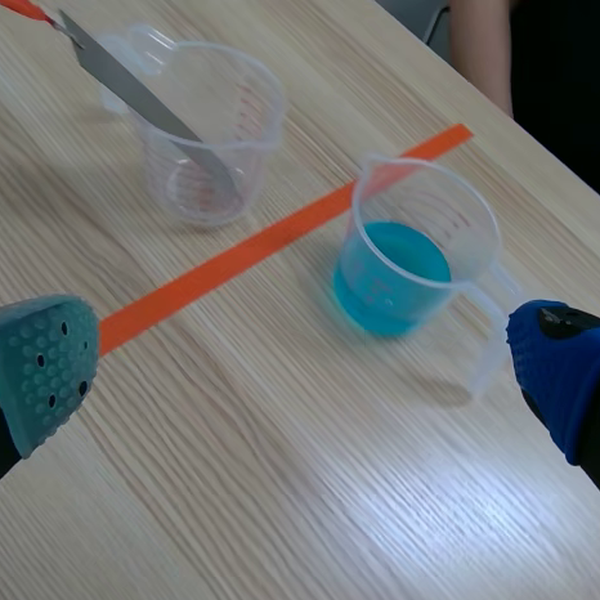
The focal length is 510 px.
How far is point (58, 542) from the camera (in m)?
0.240
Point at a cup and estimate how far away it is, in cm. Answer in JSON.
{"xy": [422, 238], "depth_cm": 35.8}
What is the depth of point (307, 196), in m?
0.392
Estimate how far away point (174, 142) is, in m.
0.268
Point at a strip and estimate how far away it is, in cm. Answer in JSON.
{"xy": [161, 303], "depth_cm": 31.5}
